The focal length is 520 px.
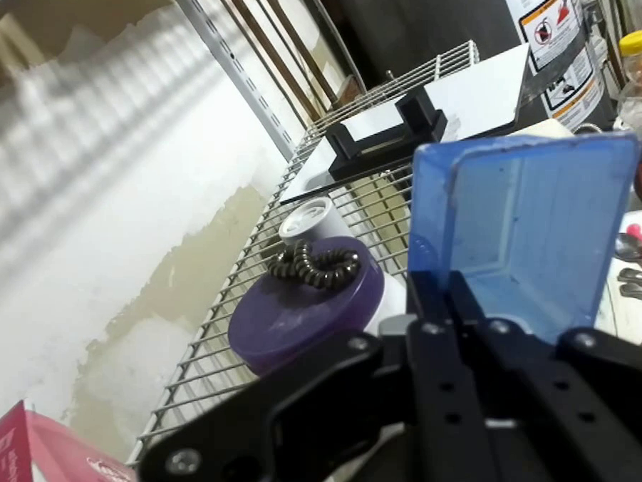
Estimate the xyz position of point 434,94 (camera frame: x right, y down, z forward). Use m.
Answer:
(0.139, -0.180, 0.636)

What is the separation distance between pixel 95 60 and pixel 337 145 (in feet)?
0.889

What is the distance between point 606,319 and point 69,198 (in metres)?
0.591

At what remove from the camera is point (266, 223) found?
0.670m

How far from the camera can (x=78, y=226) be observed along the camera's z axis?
48.2 cm

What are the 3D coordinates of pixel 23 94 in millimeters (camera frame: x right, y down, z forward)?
(-264, -131, 478)

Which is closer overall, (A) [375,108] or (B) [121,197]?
(B) [121,197]

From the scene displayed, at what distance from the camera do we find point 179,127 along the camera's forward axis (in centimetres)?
64.4

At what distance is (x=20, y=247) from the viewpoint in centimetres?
43.0

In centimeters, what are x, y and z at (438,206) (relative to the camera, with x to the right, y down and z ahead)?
(3.5, -1.0, 15.4)

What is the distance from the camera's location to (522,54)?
0.587m

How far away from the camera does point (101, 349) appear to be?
46.1cm

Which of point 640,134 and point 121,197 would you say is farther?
point 640,134

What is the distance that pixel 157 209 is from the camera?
569 mm

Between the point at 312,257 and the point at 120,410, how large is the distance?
0.278m

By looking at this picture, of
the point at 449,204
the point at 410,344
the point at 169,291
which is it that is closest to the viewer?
the point at 410,344

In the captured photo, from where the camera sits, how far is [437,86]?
65.3 centimetres

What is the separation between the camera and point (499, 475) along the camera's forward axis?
0.074 m

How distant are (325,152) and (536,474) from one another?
2.082 feet

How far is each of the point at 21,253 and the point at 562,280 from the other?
41.4cm

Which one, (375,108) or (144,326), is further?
(375,108)

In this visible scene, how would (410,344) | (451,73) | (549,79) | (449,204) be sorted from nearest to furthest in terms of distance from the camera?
(410,344), (449,204), (451,73), (549,79)

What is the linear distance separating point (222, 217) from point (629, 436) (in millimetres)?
604
